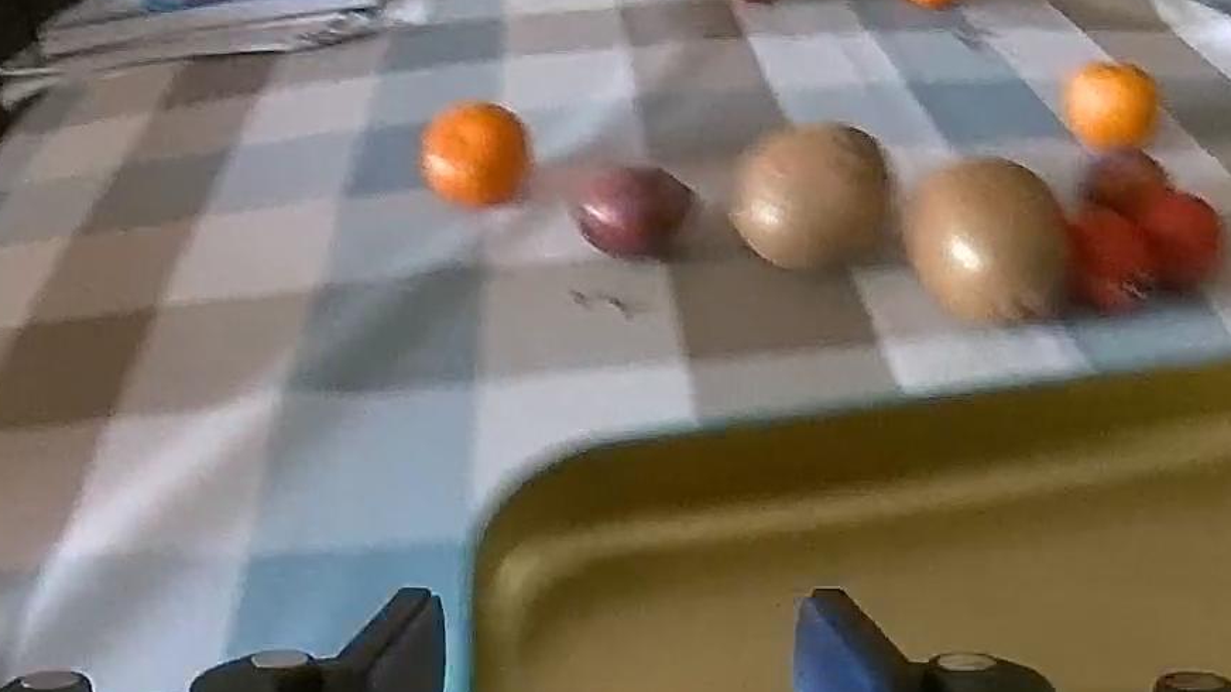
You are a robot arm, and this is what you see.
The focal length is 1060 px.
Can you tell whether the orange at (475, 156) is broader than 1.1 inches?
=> yes
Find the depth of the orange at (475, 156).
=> ~15.2 inches
